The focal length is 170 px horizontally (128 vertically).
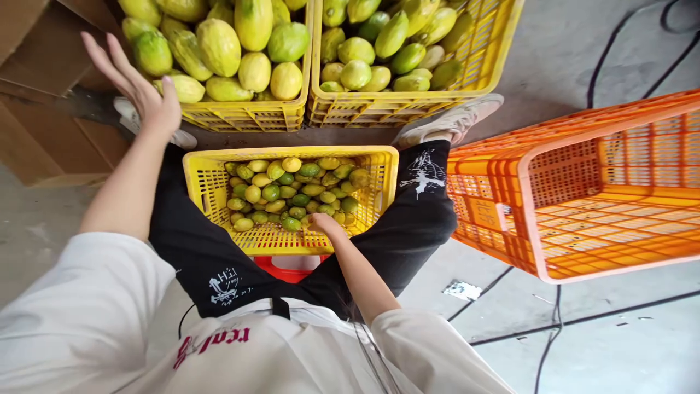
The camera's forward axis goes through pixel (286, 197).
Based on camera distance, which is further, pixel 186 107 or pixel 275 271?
pixel 275 271

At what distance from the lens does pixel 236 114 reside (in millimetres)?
421

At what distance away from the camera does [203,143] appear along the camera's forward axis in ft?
2.094

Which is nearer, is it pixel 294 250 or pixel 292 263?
pixel 294 250

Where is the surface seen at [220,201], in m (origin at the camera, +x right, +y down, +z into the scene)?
(-0.217, 0.016, 0.562)

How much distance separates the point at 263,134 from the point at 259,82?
0.977 ft

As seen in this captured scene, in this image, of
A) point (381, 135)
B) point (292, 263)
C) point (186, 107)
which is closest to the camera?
point (186, 107)

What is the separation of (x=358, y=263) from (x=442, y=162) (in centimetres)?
41.8

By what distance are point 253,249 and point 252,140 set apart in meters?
0.497

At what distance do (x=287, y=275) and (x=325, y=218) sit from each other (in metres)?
0.250

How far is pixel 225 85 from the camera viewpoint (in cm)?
33.4

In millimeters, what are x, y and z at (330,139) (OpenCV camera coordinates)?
(157, -273, 608)

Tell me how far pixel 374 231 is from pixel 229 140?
24.09 inches

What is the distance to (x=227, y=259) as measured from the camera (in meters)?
0.382

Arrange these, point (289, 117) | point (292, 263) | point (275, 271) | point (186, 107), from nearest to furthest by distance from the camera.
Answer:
point (186, 107) → point (289, 117) → point (275, 271) → point (292, 263)

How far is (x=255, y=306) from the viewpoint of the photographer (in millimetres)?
312

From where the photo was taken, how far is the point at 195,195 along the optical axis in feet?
1.433

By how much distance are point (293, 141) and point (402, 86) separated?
0.347 meters

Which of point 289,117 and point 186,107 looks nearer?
point 186,107

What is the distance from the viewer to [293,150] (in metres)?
0.380

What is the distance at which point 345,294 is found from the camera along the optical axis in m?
0.344

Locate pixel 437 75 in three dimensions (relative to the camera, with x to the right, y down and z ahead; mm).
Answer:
(335, -356, 377)

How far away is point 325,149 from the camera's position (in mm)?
373
